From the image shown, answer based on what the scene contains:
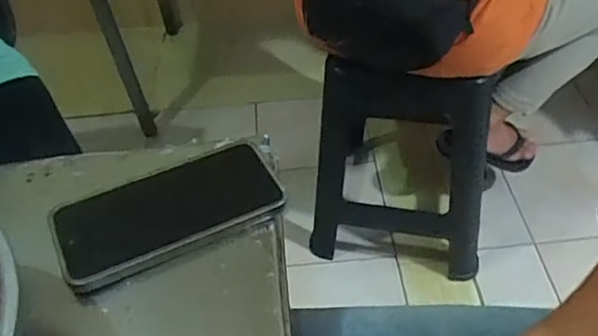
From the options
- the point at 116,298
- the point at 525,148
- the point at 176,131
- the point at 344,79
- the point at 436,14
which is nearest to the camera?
the point at 116,298

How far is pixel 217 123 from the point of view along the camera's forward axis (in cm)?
175.0

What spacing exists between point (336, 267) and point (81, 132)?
0.825 metres

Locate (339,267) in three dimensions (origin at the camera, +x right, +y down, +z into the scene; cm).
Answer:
(8.7, 21.4, 128.1)

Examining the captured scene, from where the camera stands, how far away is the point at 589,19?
1.042 m

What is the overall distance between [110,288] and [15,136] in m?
0.586

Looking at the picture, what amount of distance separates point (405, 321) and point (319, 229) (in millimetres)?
763

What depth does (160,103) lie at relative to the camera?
1.725 meters

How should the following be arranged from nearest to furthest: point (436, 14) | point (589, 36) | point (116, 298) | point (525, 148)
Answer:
1. point (116, 298)
2. point (436, 14)
3. point (589, 36)
4. point (525, 148)

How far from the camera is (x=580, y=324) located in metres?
0.281

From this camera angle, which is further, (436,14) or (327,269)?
(327,269)

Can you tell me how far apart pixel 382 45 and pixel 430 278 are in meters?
0.580

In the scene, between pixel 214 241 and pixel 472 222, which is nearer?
pixel 214 241

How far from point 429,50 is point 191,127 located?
3.002ft

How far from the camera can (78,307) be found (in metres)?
0.415

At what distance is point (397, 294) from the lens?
128.0cm

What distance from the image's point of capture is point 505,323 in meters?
0.482

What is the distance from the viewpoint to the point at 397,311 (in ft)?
1.663

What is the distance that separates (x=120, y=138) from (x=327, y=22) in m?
0.996

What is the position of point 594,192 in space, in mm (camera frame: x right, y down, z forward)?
(764, 64, 1533)

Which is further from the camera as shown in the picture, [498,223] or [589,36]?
[498,223]

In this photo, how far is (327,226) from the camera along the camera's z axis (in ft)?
4.095

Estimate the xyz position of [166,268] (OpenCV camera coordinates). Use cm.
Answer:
(-9.4, 7.2, 42.2)
